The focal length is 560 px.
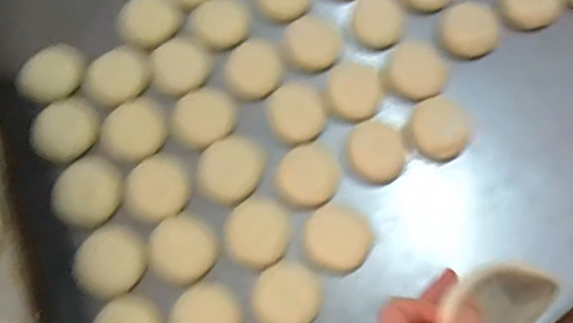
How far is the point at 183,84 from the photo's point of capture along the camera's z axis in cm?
64.0

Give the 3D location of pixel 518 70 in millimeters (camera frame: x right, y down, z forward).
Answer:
(262, -103, 637)

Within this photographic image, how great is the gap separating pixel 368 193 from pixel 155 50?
29.9 cm

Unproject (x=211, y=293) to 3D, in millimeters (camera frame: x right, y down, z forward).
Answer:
(-76, 133, 566)

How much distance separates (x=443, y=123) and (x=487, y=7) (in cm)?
15.6

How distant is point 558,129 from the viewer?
24.58 inches

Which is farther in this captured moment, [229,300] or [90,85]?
[90,85]

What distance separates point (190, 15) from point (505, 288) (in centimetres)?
46.6

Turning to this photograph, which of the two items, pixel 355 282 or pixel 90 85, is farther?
pixel 90 85

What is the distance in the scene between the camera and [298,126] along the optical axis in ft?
2.03

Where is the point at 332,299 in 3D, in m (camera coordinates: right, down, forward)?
(0.046, 0.139, 0.569)

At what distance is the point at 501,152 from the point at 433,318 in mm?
276

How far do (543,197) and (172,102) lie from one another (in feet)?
1.37

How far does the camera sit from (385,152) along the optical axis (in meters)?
0.61

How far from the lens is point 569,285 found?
57.9 cm

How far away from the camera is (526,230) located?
1.960 feet

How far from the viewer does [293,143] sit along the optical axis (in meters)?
0.61

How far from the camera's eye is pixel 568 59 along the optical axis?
64.4 cm

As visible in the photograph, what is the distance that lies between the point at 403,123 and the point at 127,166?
301mm

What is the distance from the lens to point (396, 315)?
1.332ft
